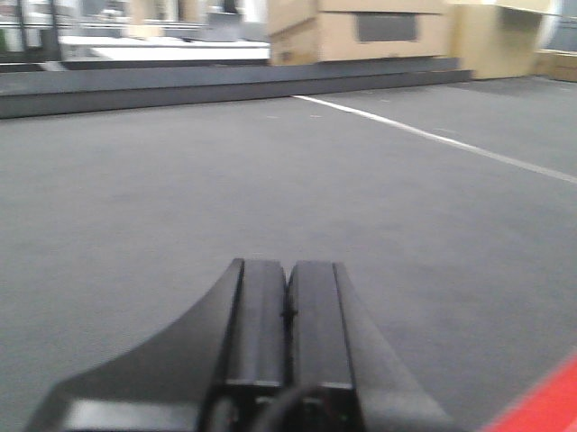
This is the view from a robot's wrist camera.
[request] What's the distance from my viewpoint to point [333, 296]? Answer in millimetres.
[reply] around 108 mm
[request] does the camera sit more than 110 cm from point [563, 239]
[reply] no
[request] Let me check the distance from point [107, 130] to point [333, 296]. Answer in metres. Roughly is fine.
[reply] around 0.79 m
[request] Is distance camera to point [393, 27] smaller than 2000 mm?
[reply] yes
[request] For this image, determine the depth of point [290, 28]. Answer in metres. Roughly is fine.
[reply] around 1.30 m
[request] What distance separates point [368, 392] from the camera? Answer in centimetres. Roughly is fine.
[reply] around 7 cm
